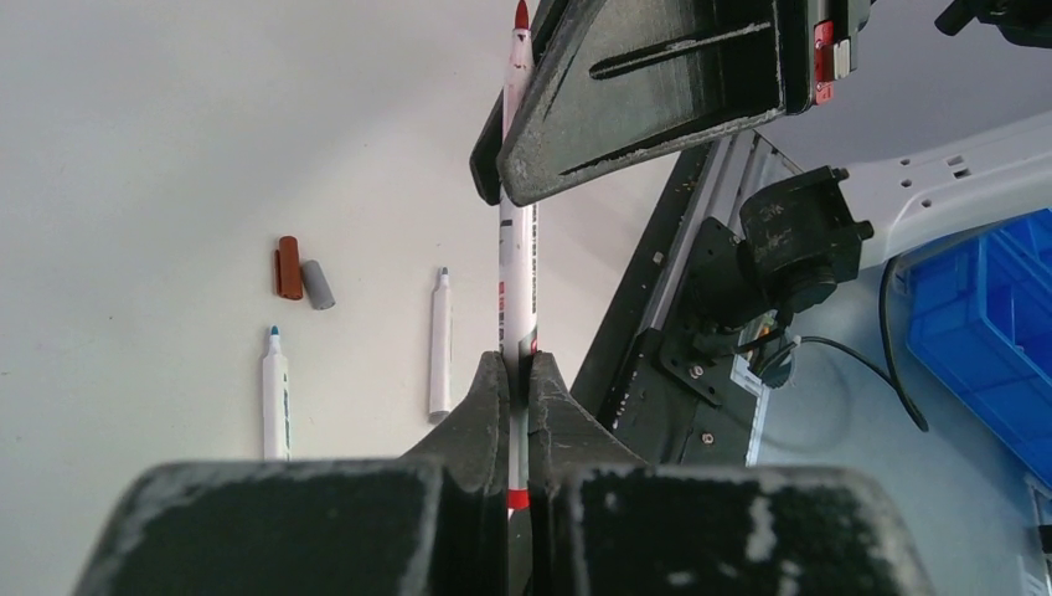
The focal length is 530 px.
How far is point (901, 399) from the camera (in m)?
0.544
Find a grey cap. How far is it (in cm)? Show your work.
Position in the image: (315, 286)
Edges: (306, 261), (325, 308)
Apparent span = √((325 - 306)² + (308 - 261)²) = 51 px
True span ≈ 3.3 cm
Distance from the camera = focal length × true span / apparent span = 530 × 3.3 / 51 = 34.3 cm
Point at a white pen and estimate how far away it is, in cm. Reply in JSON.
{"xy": [276, 363], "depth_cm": 30.0}
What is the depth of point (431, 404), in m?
0.332
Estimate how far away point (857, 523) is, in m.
0.032
